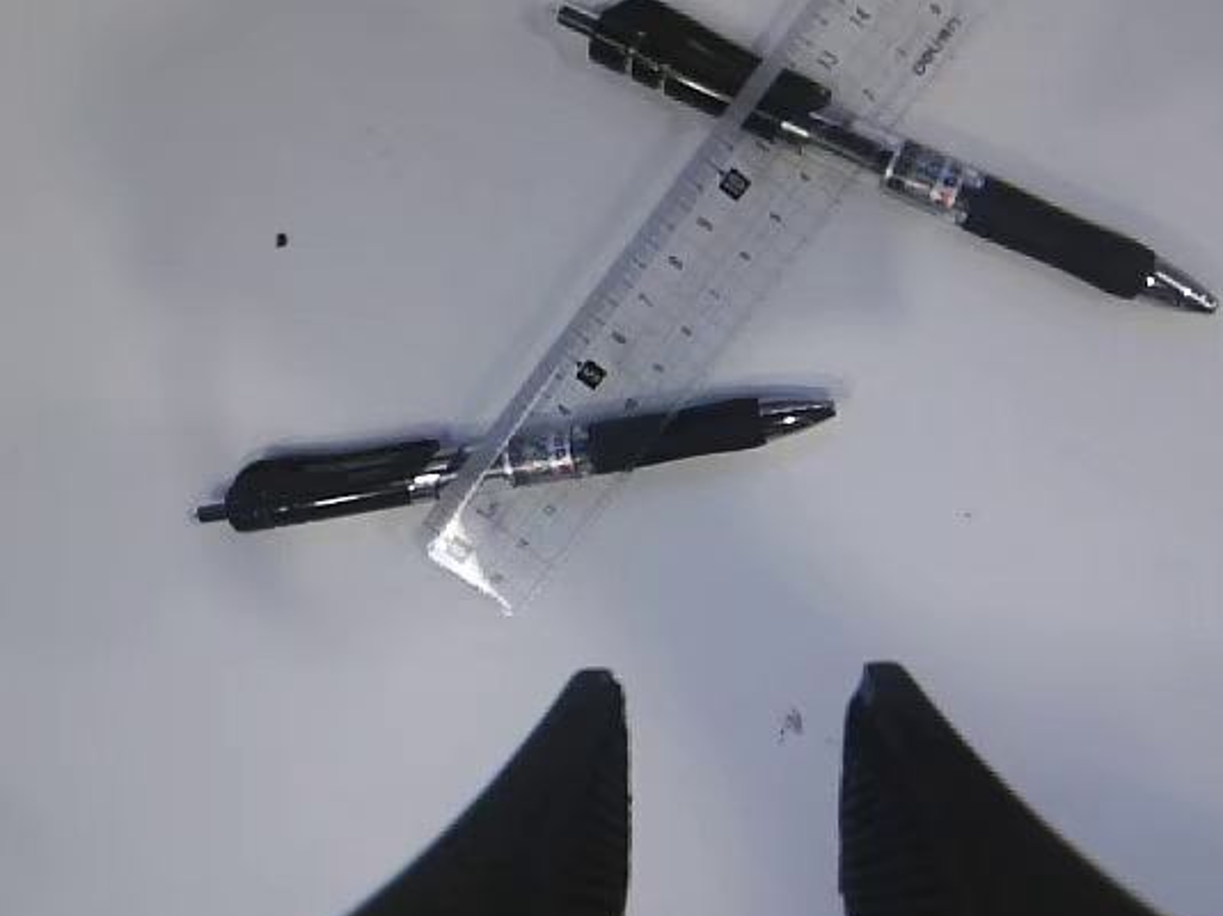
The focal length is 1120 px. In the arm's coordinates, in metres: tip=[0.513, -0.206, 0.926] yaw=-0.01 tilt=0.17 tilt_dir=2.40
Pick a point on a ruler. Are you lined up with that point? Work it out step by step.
Ruler: pixel (873, 33)
Where the gripper would land: (791, 404)
Offset right in the picture: about 0.014 m
Offset up in the picture: about 0.074 m
Picture right, in the arm's axes = (cos(yaw), sin(yaw)) = (cos(-0.01), sin(-0.01)) = (1.000, -0.010)
Picture up, in the arm's axes = (-sin(yaw), cos(yaw)) = (0.010, 1.000)
Move = offset right * picture right + offset up * picture up = 0.014 * (1.000, -0.010) + 0.074 * (0.010, 1.000) = (0.015, 0.074) m
New position = tip + move = (0.513, -0.206) + (0.015, 0.074) = (0.528, -0.132) m
Length of the move = sqrt(0.015^2 + 0.074^2) = 0.076 m
Lined up (within 0.02 m)? 0.076 >= 0.02, so no
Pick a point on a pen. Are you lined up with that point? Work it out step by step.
Pen: pixel (644, 40)
Where the gripper would land: (791, 404)
Offset right in the picture: about -0.032 m
Offset up in the picture: about 0.073 m
Picture right, in the arm's axes = (cos(yaw), sin(yaw)) = (cos(-0.01), sin(-0.01)) = (1.000, -0.010)
Picture up, in the arm's axes = (-sin(yaw), cos(yaw)) = (0.010, 1.000)
Move = offset right * picture right + offset up * picture up = -0.032 * (1.000, -0.010) + 0.073 * (0.010, 1.000) = (-0.031, 0.073) m
New position = tip + move = (0.513, -0.206) + (-0.031, 0.073) = (0.482, -0.133) m
Length of the move = sqrt((-0.031)^2 + 0.073^2) = 0.079 m
Lined up (within 0.02 m)? 0.079 >= 0.02, so no
